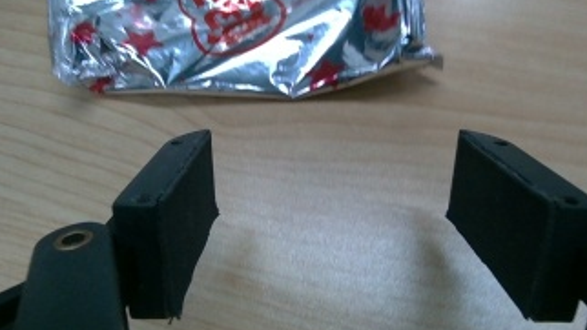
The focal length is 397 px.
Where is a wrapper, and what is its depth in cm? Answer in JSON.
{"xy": [232, 2], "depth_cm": 16.7}
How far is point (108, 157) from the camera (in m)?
0.14
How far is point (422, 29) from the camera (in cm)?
14.2
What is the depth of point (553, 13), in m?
0.16
